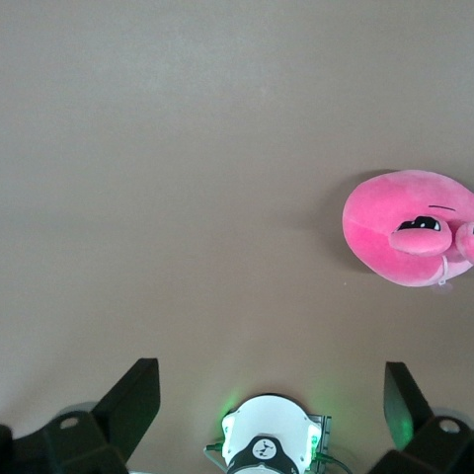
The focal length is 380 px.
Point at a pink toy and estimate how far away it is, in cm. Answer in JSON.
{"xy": [415, 224], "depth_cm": 41.8}
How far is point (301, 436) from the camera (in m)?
0.67
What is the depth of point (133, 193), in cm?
61.1
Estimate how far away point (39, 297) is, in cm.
69.1
